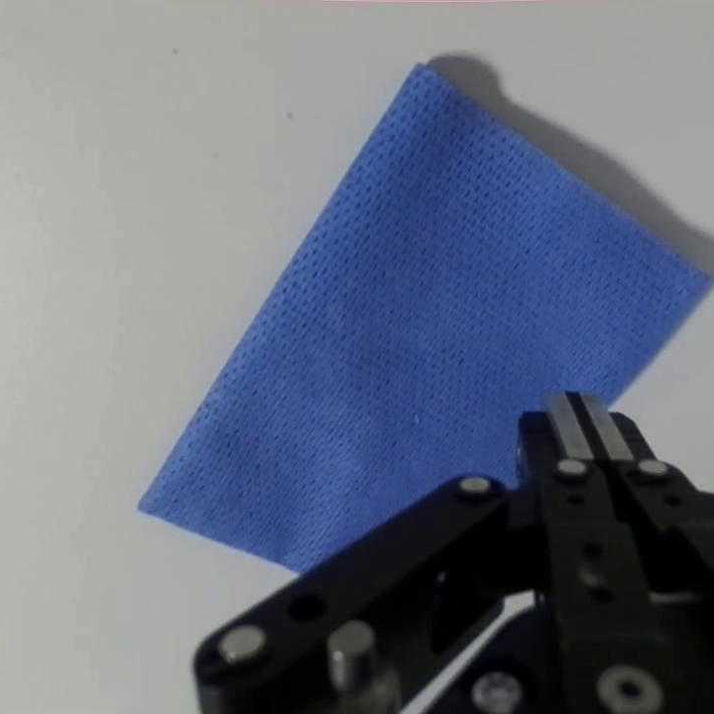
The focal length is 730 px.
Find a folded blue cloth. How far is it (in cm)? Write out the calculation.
Pixel: (410, 317)
Opposite edges: (276, 562), (588, 144)
Span in pixels = √((588 − 276)² + (562 − 144)²) = 522 px
Physical span ≈ 19.8 cm
Distance from the camera = focal length × physical span ÷ span in pixels = 730 × 19.8 ÷ 522 = 27.7 cm
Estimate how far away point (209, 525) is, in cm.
27.9
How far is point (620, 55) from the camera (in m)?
0.239
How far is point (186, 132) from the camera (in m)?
0.229
